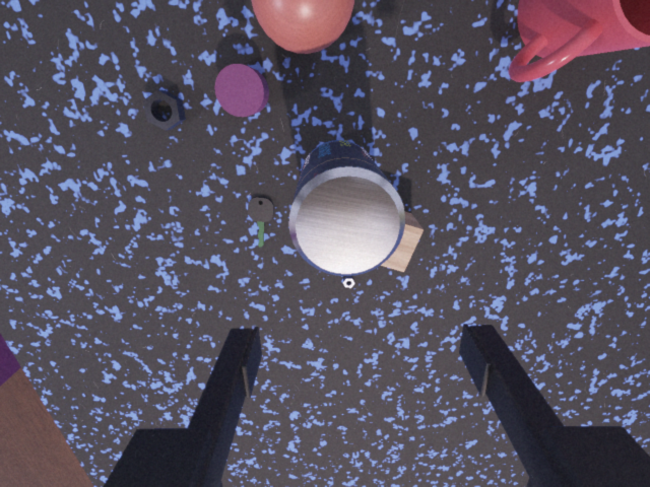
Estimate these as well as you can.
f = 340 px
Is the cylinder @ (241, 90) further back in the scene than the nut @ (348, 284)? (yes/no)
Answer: No.
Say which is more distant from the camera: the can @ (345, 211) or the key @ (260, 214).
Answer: The key.
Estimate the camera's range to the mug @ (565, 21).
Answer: 21.0 cm.
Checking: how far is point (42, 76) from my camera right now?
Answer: 26.7 cm.
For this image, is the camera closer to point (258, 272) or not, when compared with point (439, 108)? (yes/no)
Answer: No.
